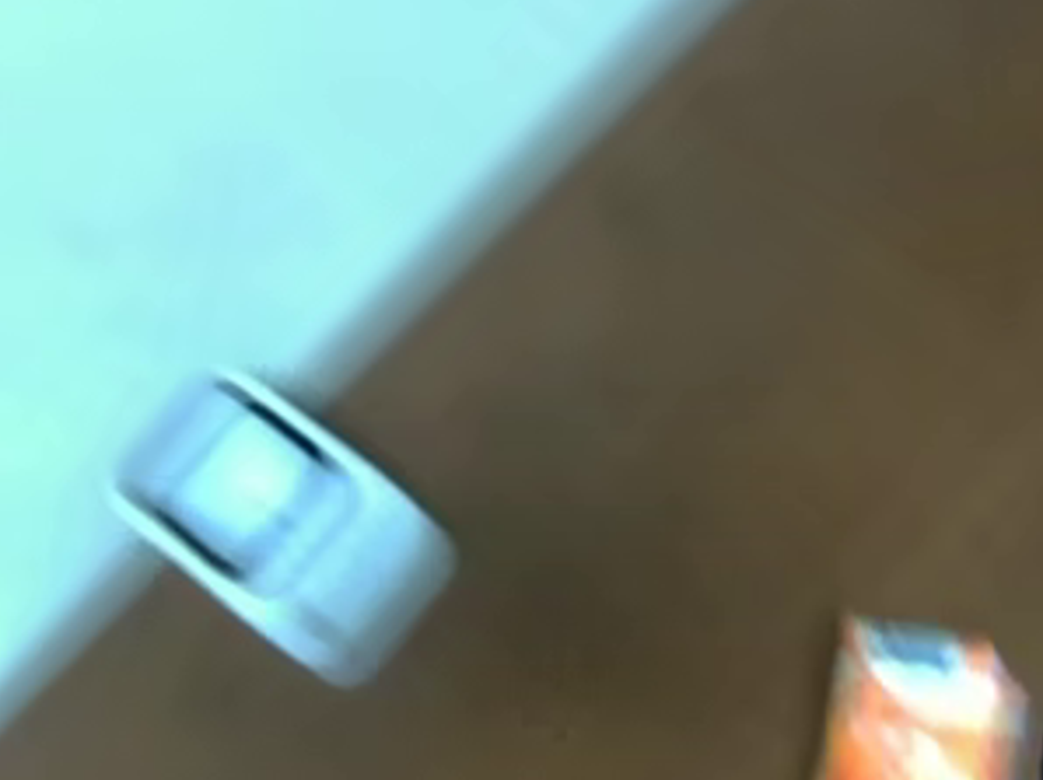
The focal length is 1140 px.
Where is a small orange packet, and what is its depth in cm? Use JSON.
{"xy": [929, 701], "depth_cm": 44.4}
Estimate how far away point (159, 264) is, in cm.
55.8
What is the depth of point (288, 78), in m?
0.561
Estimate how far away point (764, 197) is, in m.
0.635
